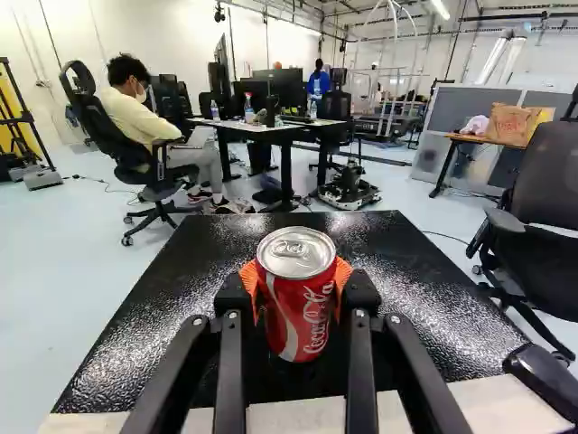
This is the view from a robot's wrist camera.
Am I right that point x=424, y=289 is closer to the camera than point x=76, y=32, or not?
yes

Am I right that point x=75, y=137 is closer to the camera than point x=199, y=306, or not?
no

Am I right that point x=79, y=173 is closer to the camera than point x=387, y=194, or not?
no

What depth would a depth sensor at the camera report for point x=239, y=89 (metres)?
2.02 m

